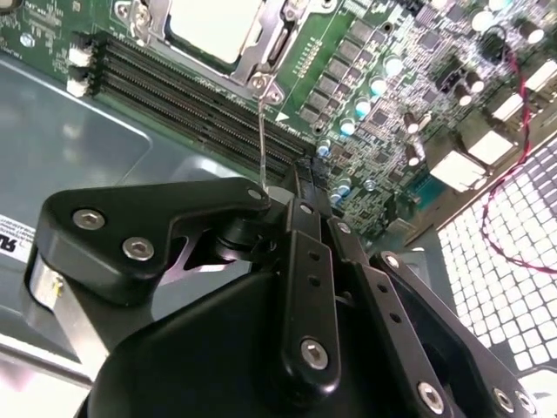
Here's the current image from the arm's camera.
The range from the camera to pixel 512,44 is 6.4 in.
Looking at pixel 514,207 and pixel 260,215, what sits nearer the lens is pixel 260,215.
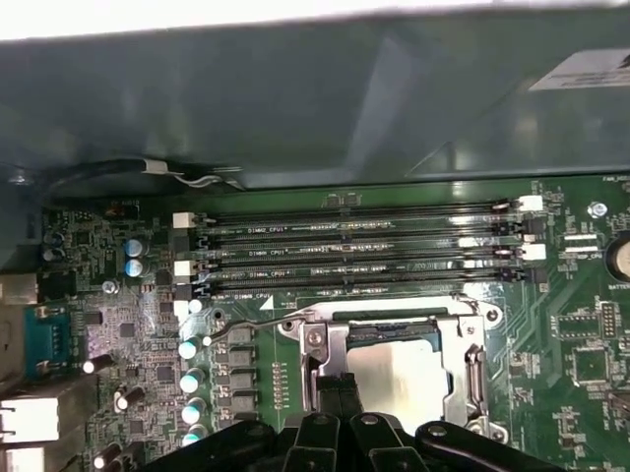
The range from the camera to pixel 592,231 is 7.1 in.
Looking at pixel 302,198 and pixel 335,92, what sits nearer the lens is pixel 335,92.
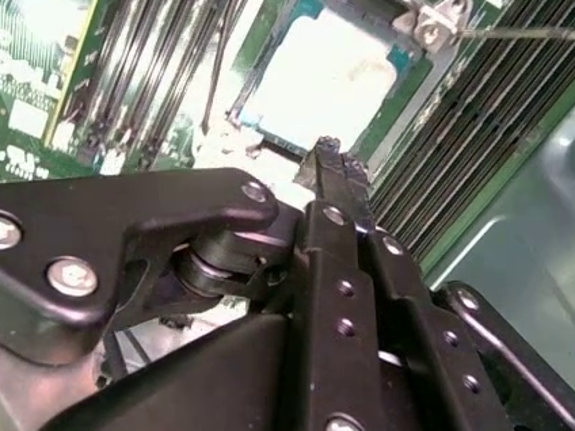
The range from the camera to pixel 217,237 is 4.2 in.
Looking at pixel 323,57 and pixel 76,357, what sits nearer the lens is pixel 76,357.
